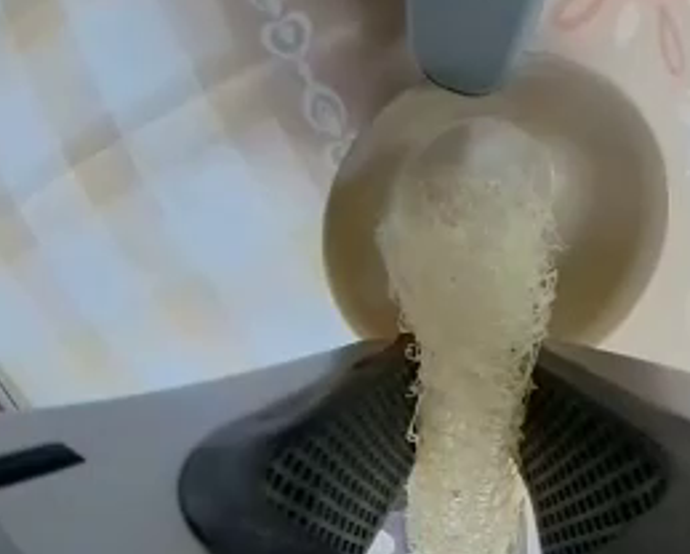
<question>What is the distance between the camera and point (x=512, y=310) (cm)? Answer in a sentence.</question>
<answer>That's 9.0 cm.</answer>
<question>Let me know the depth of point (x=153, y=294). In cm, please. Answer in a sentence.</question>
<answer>It's roughly 20.0 cm from the lens.</answer>
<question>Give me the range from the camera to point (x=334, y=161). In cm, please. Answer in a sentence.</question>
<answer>The camera is 16.2 cm from point (x=334, y=161).</answer>
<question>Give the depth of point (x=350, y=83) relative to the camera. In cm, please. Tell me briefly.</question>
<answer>About 14.6 cm from the camera.</answer>
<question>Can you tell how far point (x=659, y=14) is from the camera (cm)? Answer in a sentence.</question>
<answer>That's 11.4 cm.</answer>
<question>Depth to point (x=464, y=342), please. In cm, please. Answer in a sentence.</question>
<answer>It's about 9.3 cm away.</answer>
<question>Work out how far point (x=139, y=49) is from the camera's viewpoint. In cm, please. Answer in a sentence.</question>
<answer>It's about 14.6 cm away.</answer>
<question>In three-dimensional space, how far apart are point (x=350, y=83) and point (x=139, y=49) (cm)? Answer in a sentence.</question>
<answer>I'd say 8.9 cm.</answer>
